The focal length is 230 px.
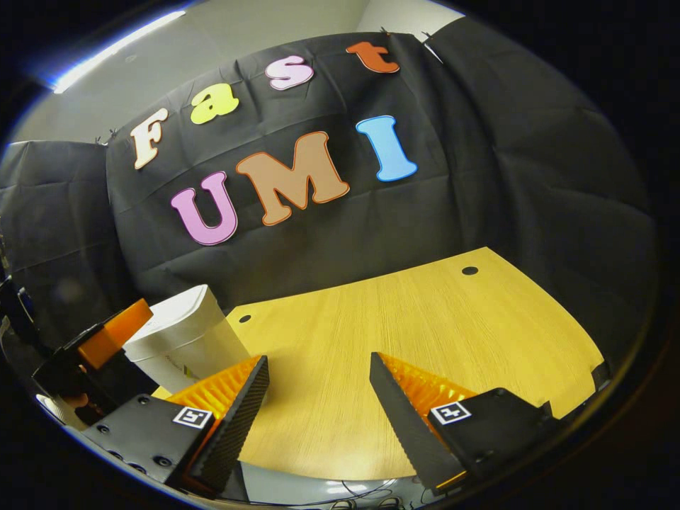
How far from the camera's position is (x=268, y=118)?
28.02 inches

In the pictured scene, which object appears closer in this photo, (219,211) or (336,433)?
(336,433)

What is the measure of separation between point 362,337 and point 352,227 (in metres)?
0.46

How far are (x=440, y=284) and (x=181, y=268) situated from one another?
109.7 cm

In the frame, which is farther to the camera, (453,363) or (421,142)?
(421,142)

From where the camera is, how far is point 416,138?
28.77 inches

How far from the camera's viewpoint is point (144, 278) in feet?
2.90

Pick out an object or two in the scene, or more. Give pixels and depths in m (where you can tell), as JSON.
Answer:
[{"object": "bin", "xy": [187, 343]}, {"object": "yellow wooden table", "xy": [403, 333], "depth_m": 0.517}]

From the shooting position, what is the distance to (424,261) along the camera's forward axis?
0.88 meters

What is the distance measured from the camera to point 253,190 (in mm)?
809

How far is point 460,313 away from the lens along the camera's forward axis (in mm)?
515

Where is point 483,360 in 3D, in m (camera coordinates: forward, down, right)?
(0.344, 0.216, 0.286)

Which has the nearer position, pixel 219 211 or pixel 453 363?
pixel 453 363

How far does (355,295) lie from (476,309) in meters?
0.42

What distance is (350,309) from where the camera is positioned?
71.1 cm

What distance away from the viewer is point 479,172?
2.464ft

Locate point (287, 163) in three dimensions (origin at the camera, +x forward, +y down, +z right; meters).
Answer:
(0.775, -0.378, -0.179)

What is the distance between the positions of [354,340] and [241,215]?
2.171 feet
